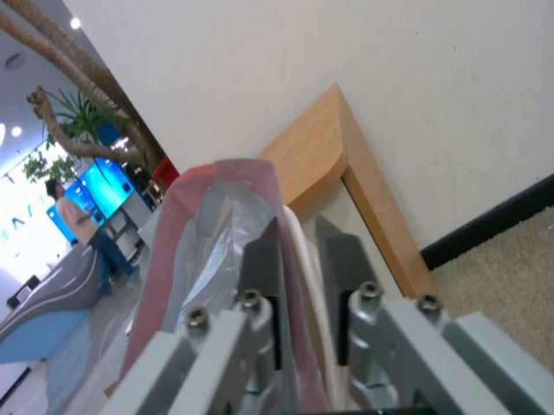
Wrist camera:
Query: From where this photo was taken, how far away is point <259, 133>?
Result: 68.5 cm from the camera.
Query: what is distance of point <482, 217> to the camera
Result: Roughly 69.7 cm.
Query: Estimate how far from the lens point <337, 108> is.
Result: 44.6 cm.
Query: Estimate the camera's range to point <187, 159>.
Result: About 73.5 cm from the camera.
Query: distance camera point <227, 74>
Result: Somewhere near 64.5 cm.
Query: How much distance separates the camera from point <479, 266>?
Result: Close to 67.3 cm.
Query: Determine the distance from point <259, 133> to point <227, 74>.
Result: I get 12.4 cm.
Query: What's the depth of point <160, 51> in this frame?
Result: Roughly 64.5 cm from the viewpoint.
